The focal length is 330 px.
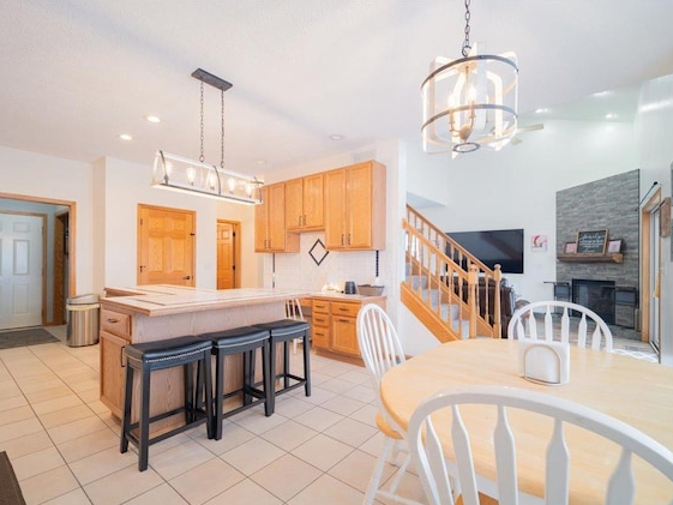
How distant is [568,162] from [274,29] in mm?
7586

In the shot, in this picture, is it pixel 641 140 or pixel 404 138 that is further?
pixel 641 140

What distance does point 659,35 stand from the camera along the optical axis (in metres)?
2.32

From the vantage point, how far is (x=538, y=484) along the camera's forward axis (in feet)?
2.44

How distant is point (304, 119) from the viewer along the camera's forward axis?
12.1 feet

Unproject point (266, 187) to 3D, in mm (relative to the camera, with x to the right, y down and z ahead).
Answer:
(-1177, -1088, 5539)

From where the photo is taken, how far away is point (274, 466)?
2027 millimetres

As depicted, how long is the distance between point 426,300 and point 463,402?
3.66 metres

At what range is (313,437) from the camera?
7.73 ft

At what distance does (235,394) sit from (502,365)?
2.14 metres

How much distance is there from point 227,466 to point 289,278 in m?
3.70

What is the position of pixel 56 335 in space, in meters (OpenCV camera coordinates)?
(-4.61, 1.36, 5.35)

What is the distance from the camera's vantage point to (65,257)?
20.8ft

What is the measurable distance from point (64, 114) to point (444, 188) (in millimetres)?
7521

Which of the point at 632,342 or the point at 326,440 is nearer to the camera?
the point at 326,440

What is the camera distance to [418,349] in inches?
165

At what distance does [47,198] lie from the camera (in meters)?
4.82

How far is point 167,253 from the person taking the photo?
5630 millimetres

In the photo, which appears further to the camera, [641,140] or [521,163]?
[521,163]

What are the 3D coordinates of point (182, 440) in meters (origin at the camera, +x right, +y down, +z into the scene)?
(-1.08, 1.33, 2.30)

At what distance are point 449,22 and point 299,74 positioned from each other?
1.21 metres

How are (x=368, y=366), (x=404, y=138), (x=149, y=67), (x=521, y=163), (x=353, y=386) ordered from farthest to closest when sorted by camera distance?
(x=521, y=163) → (x=404, y=138) → (x=353, y=386) → (x=149, y=67) → (x=368, y=366)

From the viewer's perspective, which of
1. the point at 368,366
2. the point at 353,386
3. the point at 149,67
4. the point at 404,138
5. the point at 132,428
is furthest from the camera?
the point at 404,138
